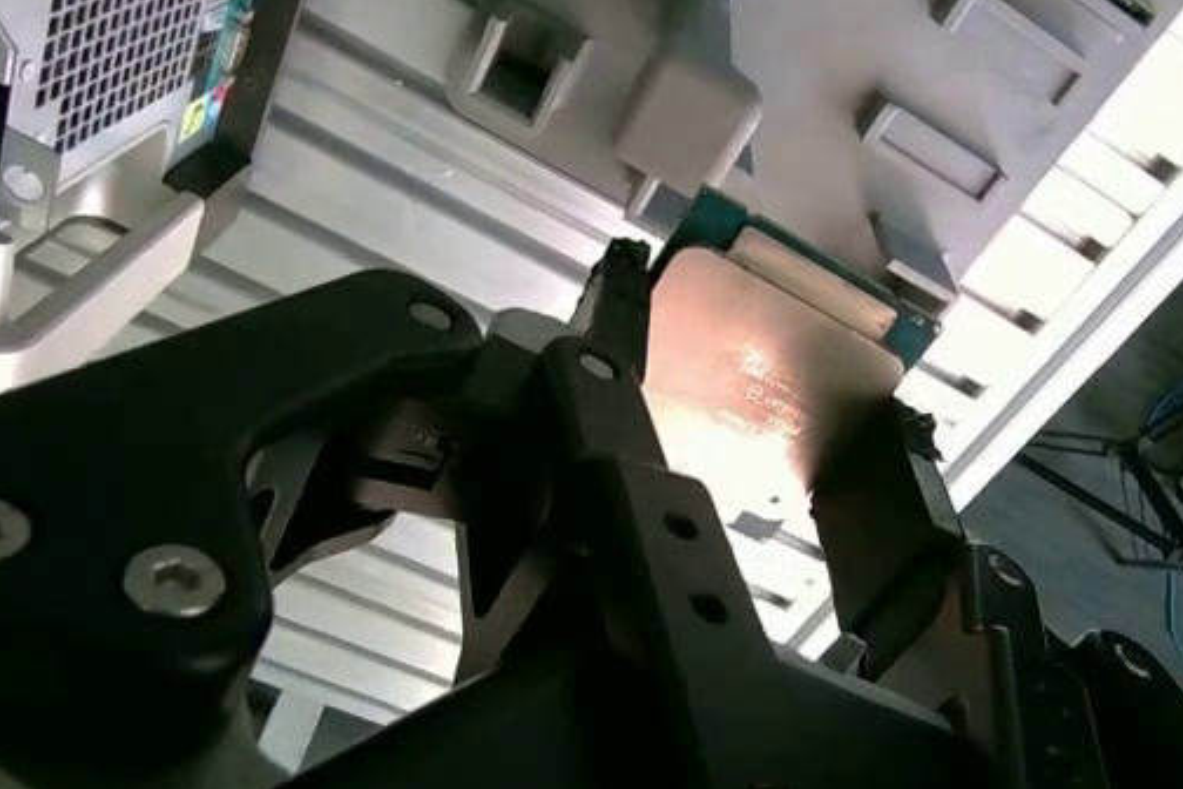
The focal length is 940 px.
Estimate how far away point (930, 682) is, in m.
0.105
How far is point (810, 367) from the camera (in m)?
0.146
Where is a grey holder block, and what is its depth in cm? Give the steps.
Pixel: (691, 120)
Edges: (648, 61), (760, 110)
Apparent size = √((760 - 648)² + (110 - 61)²) = 122 px
Real size ≈ 2.8 cm
Depth = focal length · real size / apparent size = 940 · 2.8 / 122 = 21.6 cm
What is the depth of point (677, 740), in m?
0.066
